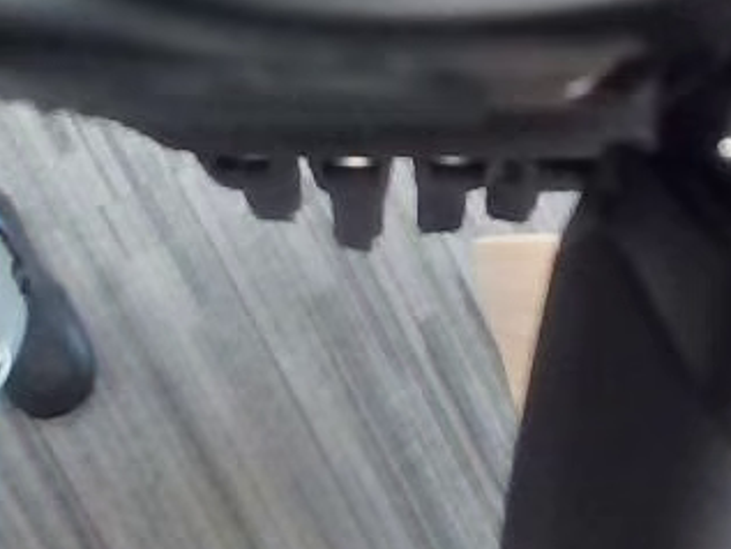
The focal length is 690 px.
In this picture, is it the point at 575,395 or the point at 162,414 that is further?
the point at 162,414

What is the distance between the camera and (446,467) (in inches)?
24.56

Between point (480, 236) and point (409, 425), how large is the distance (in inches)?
7.18

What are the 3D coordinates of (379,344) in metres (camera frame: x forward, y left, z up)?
(0.605, -0.013, -0.065)

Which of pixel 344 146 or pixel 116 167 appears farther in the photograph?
pixel 116 167

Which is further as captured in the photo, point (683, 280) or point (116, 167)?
point (116, 167)

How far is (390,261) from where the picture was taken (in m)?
0.606

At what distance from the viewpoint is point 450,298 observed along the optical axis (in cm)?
62.2

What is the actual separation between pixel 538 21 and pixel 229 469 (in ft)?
1.872

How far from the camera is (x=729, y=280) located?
4.6 centimetres

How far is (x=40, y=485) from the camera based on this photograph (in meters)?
0.542

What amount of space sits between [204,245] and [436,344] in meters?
0.221

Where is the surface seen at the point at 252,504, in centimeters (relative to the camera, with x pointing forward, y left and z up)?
(58.1, 9.1, -19.1)

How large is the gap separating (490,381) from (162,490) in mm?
293

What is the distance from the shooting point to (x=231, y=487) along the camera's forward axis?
57.7 centimetres

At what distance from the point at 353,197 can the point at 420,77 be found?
6.4 cm

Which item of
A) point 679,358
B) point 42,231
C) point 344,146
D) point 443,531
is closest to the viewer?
point 679,358

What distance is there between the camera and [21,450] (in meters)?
0.538

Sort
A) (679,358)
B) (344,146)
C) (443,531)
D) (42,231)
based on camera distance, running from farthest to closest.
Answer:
1. (443,531)
2. (42,231)
3. (344,146)
4. (679,358)

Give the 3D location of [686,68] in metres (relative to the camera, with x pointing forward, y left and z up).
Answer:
(0.051, -0.025, 0.016)

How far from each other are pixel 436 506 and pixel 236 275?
0.273 metres

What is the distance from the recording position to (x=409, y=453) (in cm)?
61.5

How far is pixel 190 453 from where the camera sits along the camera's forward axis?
568 mm
